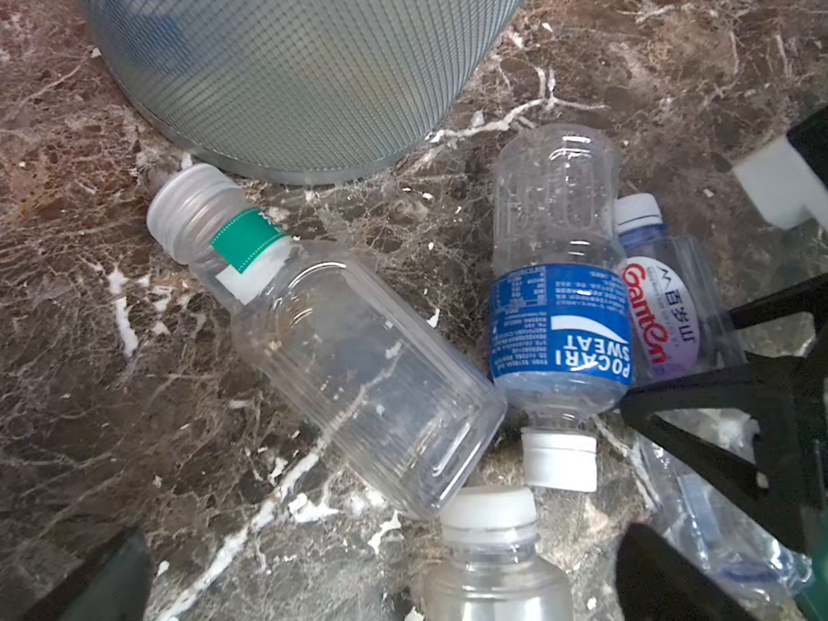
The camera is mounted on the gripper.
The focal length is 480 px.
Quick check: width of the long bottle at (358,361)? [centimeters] The physical width of the long bottle at (358,361) comes out to 5.5cm.
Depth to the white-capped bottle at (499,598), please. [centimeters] Seen from the camera, the white-capped bottle at (499,598) lies at a depth of 17.1cm.
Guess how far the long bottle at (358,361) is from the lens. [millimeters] The distance between the lens and the long bottle at (358,361) is 179mm.
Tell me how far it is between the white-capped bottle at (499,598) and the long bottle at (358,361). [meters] The long bottle at (358,361) lies at a distance from the white-capped bottle at (499,598) of about 0.094m.
